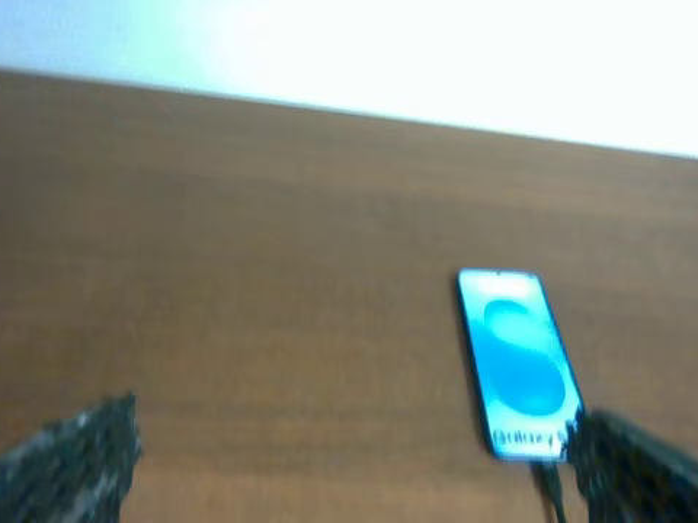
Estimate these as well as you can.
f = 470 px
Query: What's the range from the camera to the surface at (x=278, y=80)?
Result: About 54.9 centimeters.
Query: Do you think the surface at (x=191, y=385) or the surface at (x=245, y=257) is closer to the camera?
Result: The surface at (x=191, y=385).
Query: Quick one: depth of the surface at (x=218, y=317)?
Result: About 34.6 centimeters.
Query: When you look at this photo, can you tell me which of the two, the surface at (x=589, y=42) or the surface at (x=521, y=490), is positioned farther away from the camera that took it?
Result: The surface at (x=589, y=42).
